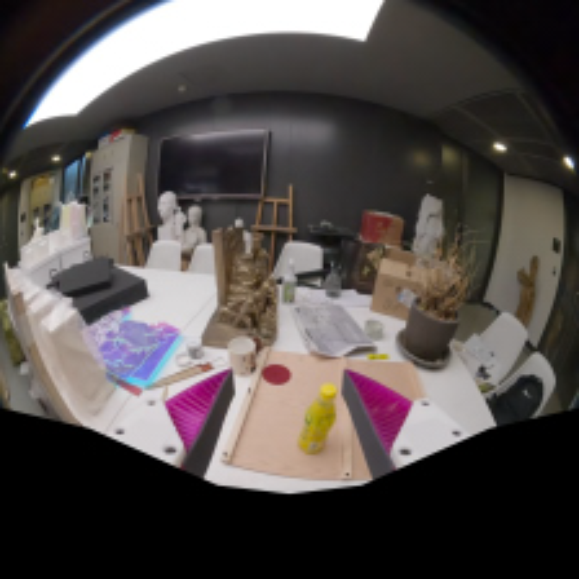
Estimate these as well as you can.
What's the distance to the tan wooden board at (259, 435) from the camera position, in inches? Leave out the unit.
18.7
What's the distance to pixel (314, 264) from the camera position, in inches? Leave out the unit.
81.1
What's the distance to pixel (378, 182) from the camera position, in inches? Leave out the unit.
93.6
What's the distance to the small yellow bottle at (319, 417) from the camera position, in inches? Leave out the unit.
14.9
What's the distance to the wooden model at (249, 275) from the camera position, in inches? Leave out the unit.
35.8
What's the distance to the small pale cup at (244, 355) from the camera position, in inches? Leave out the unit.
25.2
